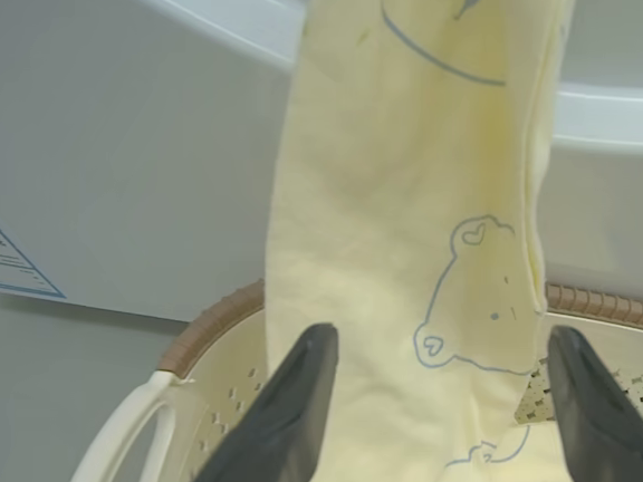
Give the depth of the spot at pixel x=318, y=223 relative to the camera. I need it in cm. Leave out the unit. 17.0
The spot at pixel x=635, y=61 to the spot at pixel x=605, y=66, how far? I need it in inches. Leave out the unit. 0.4
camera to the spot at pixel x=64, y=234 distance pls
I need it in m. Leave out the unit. 0.296
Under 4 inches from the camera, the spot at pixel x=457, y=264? no
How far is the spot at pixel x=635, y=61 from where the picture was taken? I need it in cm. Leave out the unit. 16.0
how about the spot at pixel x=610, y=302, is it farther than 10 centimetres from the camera yes
